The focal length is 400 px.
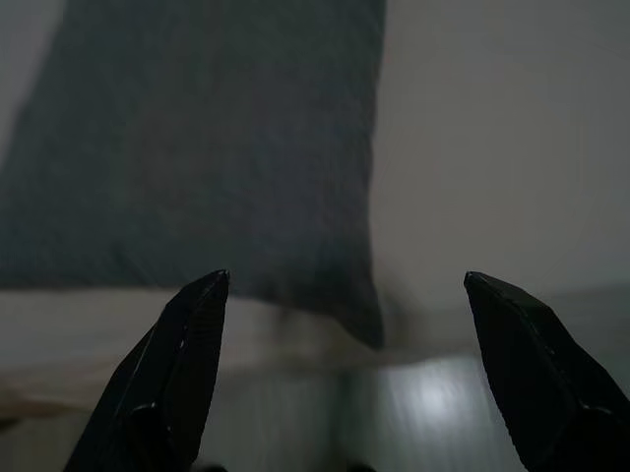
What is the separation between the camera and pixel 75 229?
25.0 centimetres

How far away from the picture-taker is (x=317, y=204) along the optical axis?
263mm

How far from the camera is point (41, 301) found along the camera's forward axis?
0.963 ft

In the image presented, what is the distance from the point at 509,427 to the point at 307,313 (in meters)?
0.183

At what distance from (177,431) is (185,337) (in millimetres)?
17

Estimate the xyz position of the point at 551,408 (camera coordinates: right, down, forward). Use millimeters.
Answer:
(43, 32, 72)

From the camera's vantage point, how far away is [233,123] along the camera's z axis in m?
0.257

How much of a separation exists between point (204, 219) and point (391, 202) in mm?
126

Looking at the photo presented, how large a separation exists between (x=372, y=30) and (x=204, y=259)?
0.205 metres

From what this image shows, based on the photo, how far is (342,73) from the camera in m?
0.278

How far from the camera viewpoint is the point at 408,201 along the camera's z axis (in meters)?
0.276

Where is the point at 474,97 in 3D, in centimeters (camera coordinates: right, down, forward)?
(12.1, -10.0, 30.0)

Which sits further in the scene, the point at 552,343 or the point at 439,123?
the point at 439,123

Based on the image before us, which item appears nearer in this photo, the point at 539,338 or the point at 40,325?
the point at 539,338

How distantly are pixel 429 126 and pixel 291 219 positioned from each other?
12.8cm

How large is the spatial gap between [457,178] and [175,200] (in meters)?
0.189

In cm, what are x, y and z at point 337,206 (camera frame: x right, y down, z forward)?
(1.5, -1.7, 26.7)

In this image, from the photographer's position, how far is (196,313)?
0.087 metres

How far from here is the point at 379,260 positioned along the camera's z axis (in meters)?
0.266

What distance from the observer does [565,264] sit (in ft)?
0.812
